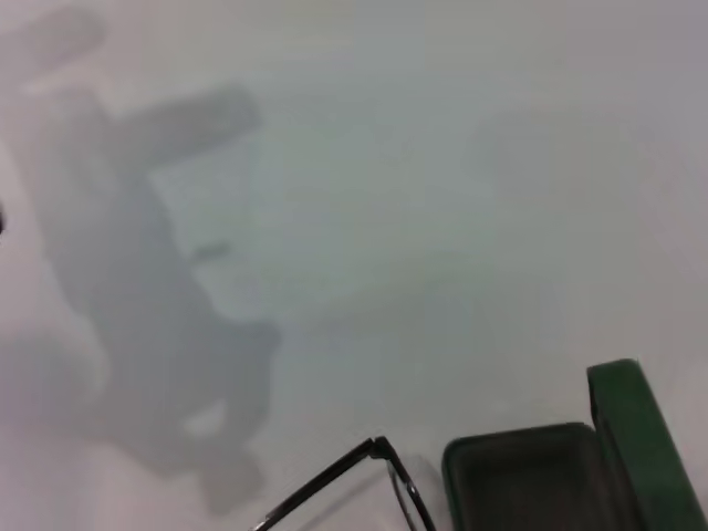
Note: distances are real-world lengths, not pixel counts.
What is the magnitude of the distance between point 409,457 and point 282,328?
0.083m

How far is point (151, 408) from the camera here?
294 millimetres

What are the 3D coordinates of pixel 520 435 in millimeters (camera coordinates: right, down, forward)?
(66, 70, 279)

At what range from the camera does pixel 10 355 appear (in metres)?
0.310

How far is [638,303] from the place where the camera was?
0.319m

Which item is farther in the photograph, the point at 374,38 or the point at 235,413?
the point at 374,38

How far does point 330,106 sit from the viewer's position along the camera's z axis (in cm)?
39.2

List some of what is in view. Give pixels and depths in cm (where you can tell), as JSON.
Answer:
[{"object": "case", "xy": [625, 433], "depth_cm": 21.4}, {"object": "glasses", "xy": [376, 454]}]

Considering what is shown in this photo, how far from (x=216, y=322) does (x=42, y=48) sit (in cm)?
24.0

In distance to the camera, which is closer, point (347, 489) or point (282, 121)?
point (347, 489)

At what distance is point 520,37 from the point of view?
1.387 feet

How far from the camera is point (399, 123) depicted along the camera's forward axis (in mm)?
384

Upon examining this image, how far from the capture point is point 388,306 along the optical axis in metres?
0.319

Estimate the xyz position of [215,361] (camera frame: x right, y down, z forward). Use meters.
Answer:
(-0.067, 0.043, 0.305)

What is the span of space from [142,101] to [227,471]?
23.2 cm

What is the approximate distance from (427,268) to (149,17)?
0.264m

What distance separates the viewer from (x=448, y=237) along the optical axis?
34.0 cm
